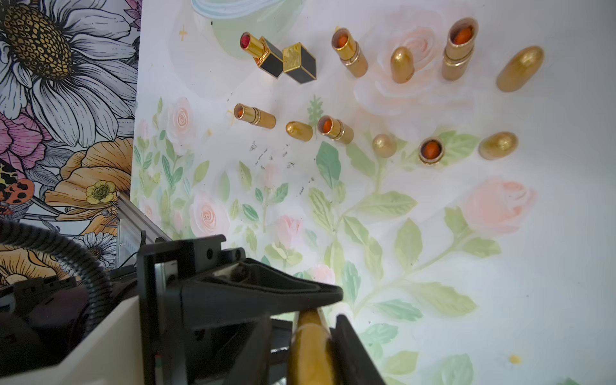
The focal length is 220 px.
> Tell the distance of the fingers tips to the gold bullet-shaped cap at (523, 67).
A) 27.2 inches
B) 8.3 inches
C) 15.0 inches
B
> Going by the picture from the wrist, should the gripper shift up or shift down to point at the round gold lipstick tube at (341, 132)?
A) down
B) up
B
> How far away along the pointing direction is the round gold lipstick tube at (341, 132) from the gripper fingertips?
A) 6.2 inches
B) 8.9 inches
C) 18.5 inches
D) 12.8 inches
A
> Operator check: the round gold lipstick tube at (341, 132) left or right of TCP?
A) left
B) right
B
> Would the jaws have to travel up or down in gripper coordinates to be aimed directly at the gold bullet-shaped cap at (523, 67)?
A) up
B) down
A
